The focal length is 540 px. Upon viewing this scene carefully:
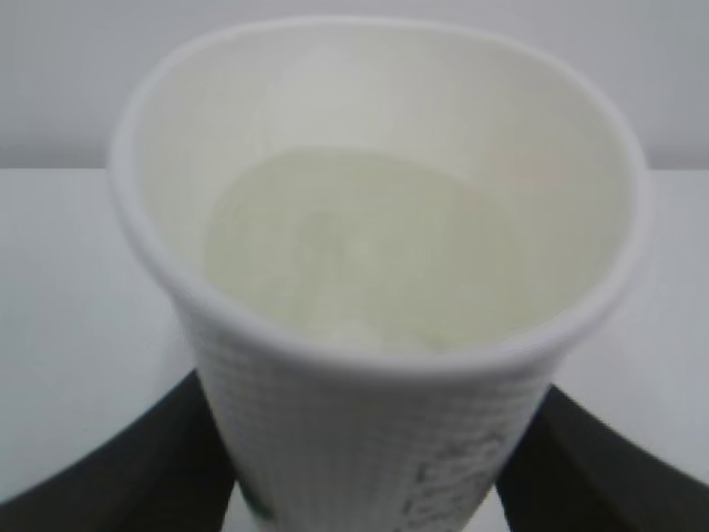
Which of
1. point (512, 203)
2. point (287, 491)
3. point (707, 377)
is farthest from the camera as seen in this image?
point (707, 377)

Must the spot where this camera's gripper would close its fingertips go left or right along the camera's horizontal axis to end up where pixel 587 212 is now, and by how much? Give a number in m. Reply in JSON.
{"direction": "right", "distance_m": 0.039}

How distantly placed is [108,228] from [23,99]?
98 mm

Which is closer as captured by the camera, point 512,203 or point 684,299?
point 512,203

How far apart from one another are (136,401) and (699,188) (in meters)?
0.297

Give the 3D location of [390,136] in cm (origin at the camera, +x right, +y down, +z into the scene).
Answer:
(0.8, -2.6, 12.9)

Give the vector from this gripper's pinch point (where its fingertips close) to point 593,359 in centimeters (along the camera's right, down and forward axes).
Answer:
(8.3, 0.8, 7.7)

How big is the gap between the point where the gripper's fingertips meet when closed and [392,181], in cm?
5.0

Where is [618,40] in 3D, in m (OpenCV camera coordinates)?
(0.138, -0.108, 0.287)

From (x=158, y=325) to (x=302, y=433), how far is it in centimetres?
14.2

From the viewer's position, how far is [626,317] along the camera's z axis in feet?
0.707

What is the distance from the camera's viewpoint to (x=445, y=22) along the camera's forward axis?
0.273 metres

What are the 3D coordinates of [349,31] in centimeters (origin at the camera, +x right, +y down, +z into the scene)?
(-0.1, -4.5, 11.5)

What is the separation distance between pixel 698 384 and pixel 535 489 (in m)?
0.134

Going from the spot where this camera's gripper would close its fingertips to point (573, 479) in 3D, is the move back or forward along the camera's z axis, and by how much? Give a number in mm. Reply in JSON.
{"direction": "back", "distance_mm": 45}

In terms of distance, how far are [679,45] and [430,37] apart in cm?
24.4

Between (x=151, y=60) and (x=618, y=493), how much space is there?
273 mm

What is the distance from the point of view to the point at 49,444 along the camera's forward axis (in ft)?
0.517

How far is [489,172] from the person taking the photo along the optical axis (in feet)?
0.404

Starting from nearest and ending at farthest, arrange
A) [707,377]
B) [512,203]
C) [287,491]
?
1. [287,491]
2. [512,203]
3. [707,377]

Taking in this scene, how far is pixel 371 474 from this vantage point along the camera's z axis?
0.241ft

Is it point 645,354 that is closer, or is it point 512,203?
point 512,203

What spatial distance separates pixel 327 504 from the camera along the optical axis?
8.3 centimetres

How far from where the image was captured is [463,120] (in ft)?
0.401

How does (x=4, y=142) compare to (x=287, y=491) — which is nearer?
(x=287, y=491)

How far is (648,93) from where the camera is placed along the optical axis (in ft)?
1.017

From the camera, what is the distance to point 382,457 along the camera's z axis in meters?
0.070
